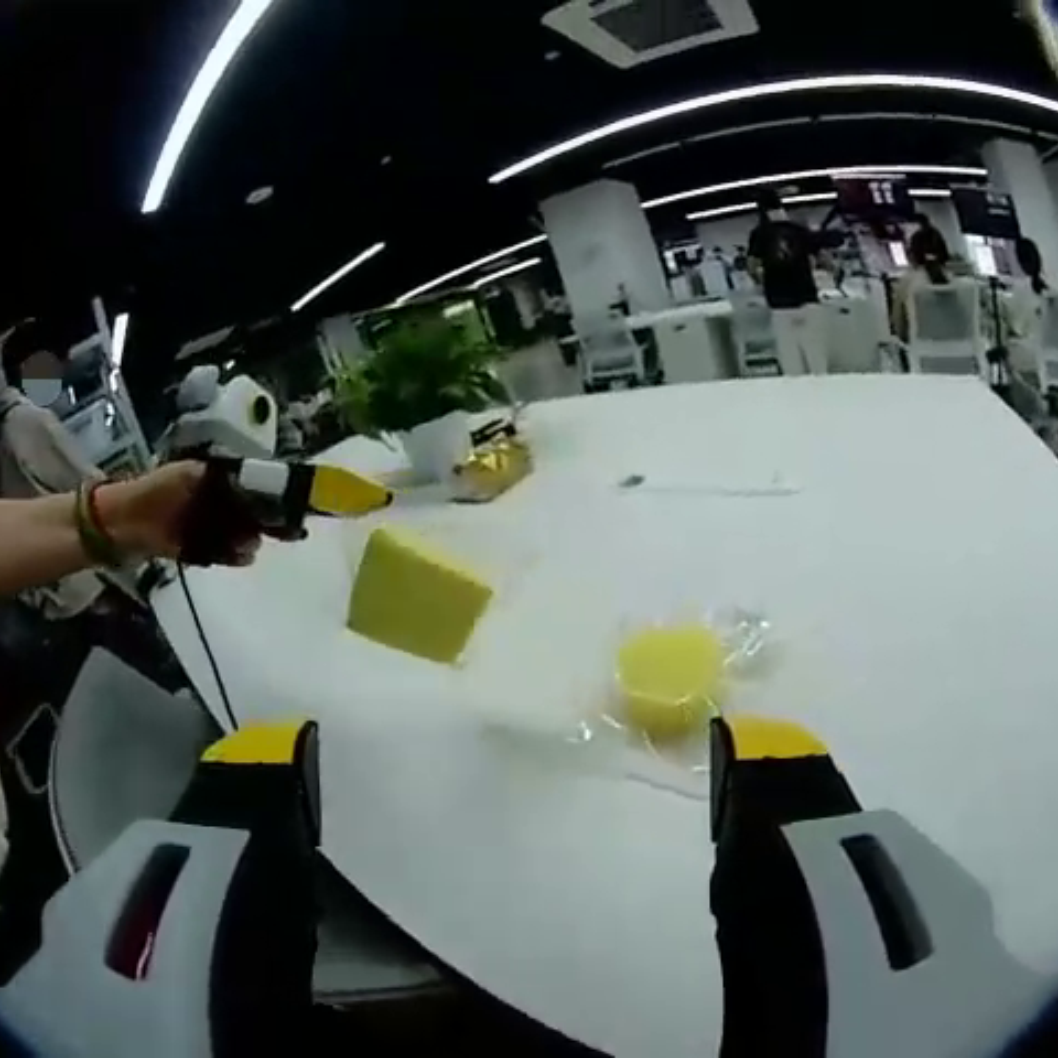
Estimate the square yellow silicone block near (417,600)'s real width, not how big it looks in the image. Answer in cm.
Answer:
Somewhere near 8 cm.
Q: distance between the square yellow silicone block near (417,600) and the potted plant near (428,373)? Answer in cm.
Answer:
69 cm
Now determine: the square yellow silicone block near (417,600) or the potted plant near (428,373), which is farther from the camera?
Answer:
the potted plant
